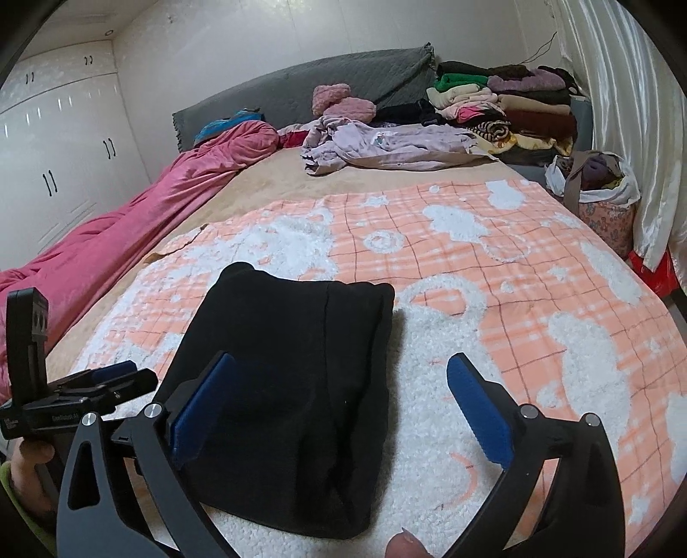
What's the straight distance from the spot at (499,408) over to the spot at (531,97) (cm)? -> 175.6 centimetres
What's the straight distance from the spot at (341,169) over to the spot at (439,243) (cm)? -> 54.8 centimetres
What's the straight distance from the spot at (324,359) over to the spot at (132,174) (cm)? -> 304.6 centimetres
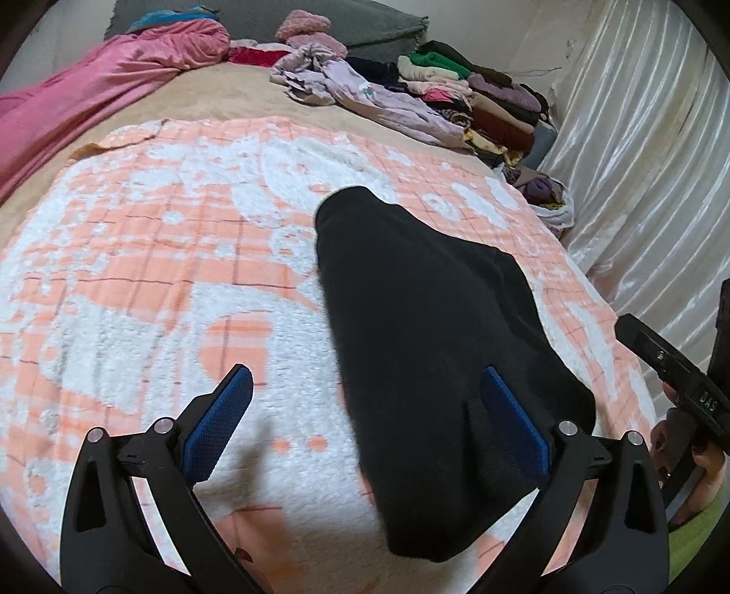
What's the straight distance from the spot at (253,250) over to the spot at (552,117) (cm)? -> 219.4 centimetres
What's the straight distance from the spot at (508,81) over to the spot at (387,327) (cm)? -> 203.9 centimetres
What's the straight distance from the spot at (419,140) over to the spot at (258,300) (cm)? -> 67.2 centimetres
